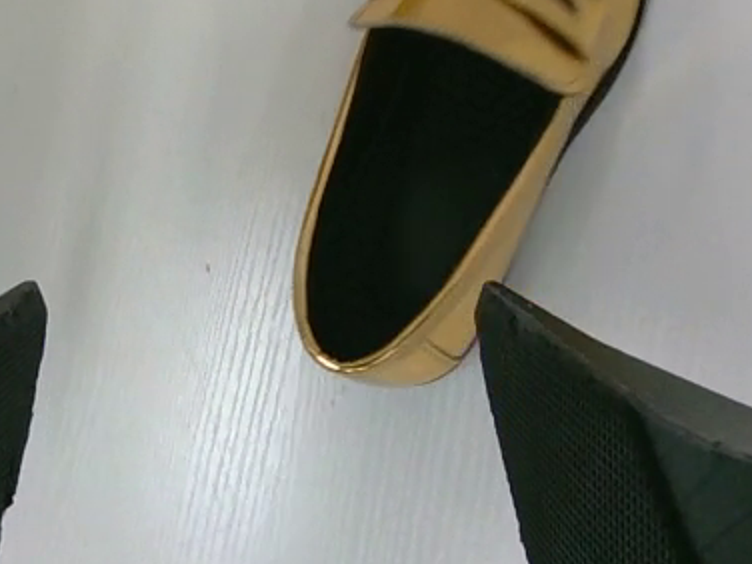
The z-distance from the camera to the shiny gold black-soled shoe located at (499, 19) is 10.1 inches.
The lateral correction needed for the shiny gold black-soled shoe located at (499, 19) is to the right.
